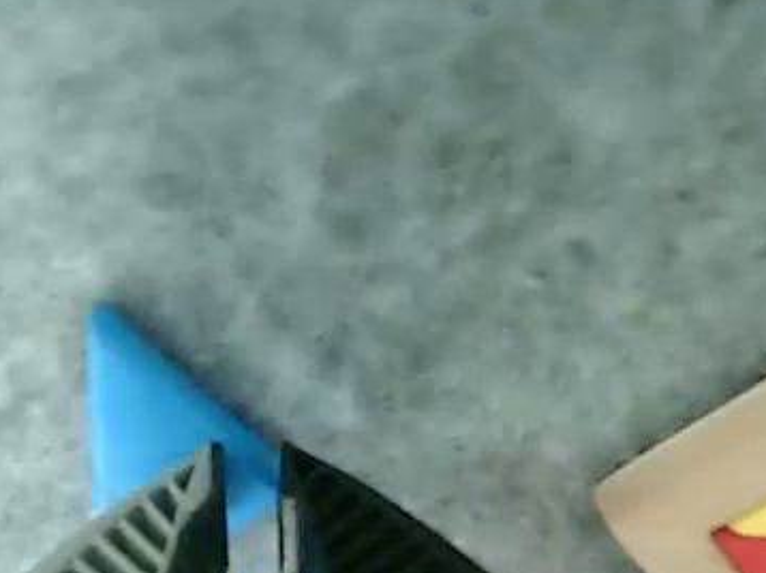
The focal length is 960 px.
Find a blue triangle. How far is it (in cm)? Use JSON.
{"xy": [152, 417], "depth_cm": 11.8}
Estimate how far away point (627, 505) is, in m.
0.128
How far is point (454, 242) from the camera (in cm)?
11.5
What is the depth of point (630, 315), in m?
0.122
